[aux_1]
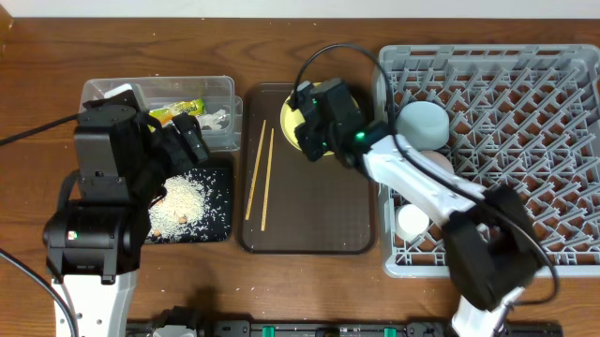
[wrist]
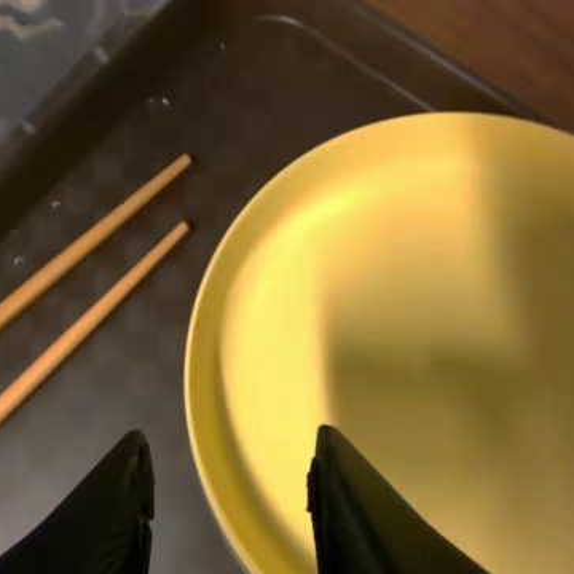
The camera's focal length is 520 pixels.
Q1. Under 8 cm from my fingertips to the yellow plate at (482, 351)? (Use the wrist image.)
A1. no

